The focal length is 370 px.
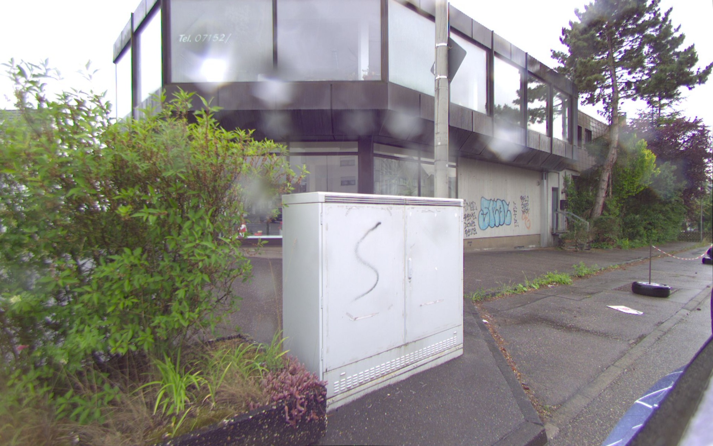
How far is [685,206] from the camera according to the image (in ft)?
79.9

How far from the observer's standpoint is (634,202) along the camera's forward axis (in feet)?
75.4

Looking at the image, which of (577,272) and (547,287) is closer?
(547,287)

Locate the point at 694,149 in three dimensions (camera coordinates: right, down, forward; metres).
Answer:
(21.23, -4.14, 22.85)

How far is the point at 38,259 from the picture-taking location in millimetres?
1885

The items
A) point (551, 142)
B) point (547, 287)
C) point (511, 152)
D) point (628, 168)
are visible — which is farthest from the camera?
point (628, 168)

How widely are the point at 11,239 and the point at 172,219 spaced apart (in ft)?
2.34

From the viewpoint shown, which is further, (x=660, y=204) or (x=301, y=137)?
(x=660, y=204)

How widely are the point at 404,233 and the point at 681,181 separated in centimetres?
2889

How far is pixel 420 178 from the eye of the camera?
14572 mm

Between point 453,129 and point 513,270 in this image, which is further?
point 513,270

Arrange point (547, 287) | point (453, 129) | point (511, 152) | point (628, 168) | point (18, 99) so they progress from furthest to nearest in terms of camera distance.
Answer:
point (628, 168), point (511, 152), point (547, 287), point (453, 129), point (18, 99)

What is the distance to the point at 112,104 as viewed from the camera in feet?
6.57

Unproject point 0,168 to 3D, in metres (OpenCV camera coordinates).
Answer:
(-1.48, -0.20, 1.55)

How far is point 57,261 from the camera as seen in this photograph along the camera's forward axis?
6.14 feet

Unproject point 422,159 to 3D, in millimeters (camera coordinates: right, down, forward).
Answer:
(2837, -2268, 14705)

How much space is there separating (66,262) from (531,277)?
8555 mm

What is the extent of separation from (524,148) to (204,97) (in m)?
14.4

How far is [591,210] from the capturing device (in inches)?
843

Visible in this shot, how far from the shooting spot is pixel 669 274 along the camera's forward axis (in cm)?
1034

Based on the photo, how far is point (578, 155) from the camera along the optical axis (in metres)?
17.3

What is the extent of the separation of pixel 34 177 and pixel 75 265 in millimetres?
852

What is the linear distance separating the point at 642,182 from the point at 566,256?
400 inches
